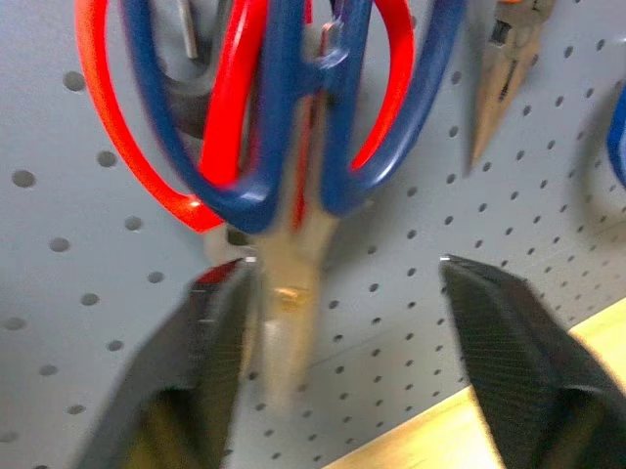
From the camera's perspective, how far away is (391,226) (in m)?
0.192

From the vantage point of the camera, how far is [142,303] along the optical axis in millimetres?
156

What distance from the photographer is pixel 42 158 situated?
0.122 metres

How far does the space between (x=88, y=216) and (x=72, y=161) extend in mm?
20

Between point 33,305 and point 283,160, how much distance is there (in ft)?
0.378

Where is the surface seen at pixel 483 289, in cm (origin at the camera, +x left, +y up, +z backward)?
(-3.7, -1.1, -8.1)

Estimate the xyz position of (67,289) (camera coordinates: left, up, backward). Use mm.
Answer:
(91, -20, -142)

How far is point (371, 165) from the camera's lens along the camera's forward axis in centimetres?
10.5

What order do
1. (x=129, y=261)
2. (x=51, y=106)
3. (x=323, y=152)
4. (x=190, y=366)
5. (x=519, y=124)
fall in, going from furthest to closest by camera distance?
1. (x=519, y=124)
2. (x=129, y=261)
3. (x=51, y=106)
4. (x=323, y=152)
5. (x=190, y=366)

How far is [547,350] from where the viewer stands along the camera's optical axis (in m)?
0.066

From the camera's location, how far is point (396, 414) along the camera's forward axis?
27.2 cm

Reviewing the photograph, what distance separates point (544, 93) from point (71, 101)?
0.693 feet

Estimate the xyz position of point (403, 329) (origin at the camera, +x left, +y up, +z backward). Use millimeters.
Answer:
(-56, -57, -233)

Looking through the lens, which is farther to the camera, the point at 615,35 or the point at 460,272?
the point at 615,35

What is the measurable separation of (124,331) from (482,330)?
139mm

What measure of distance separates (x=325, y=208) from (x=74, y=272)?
10.0 centimetres

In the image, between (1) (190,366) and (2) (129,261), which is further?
(2) (129,261)

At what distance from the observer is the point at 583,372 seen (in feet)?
0.203

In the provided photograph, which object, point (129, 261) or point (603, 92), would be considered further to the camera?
point (603, 92)

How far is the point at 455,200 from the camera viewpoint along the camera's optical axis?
7.97 inches

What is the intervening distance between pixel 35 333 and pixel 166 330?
0.107 m

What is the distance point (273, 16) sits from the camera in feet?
0.249

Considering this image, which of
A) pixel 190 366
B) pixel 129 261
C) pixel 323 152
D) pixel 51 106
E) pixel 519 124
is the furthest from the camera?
pixel 519 124
